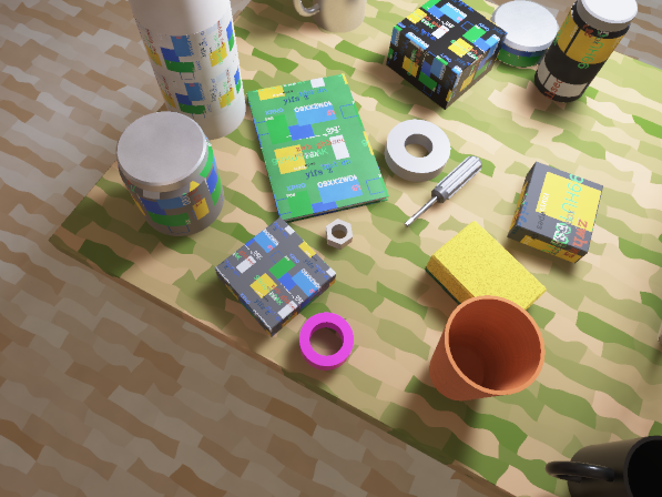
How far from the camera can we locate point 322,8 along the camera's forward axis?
2.149 feet

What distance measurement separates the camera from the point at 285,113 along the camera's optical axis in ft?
2.012

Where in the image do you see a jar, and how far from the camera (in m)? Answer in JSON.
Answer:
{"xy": [584, 41], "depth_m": 0.562}

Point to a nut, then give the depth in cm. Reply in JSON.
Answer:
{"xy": [343, 227], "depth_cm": 56.0}

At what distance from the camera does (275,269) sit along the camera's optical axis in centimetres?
51.7

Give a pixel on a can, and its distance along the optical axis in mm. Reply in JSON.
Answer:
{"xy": [525, 32], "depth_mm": 647}

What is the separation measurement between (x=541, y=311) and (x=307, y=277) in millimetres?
238

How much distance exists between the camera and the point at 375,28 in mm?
687

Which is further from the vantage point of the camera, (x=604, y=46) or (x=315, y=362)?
(x=604, y=46)

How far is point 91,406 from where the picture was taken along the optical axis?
1074 mm

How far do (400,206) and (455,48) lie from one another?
0.190 meters

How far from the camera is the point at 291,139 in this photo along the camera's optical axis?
0.599 m

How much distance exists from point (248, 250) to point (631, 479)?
0.401m

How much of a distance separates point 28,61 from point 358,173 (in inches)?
49.51

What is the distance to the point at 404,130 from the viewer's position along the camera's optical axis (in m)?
0.600

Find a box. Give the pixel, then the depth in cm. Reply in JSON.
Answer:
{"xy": [445, 48], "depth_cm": 59.6}

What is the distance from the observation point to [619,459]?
40.6 cm

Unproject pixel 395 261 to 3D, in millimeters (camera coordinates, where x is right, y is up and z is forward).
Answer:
(66, -13, 555)

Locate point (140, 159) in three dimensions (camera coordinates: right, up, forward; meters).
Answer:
(-0.169, 0.079, 0.471)
